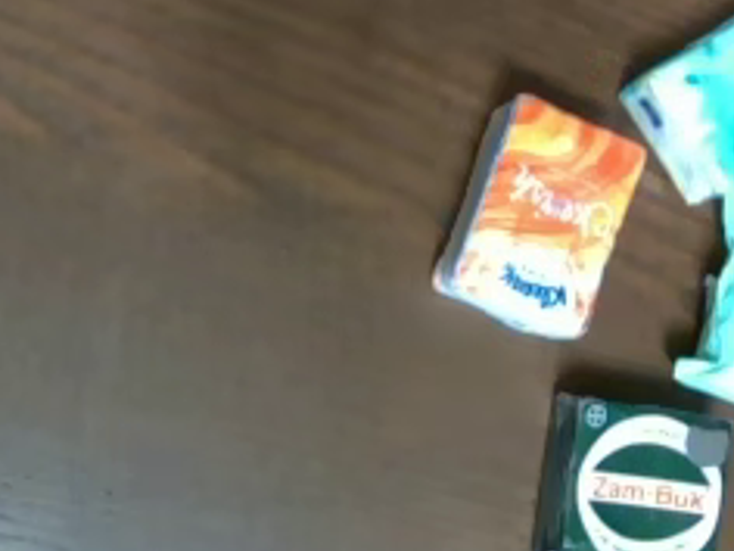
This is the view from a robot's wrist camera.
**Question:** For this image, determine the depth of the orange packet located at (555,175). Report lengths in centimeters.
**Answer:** Roughly 35.1 cm

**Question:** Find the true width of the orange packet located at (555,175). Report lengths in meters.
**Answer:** Roughly 0.054 m

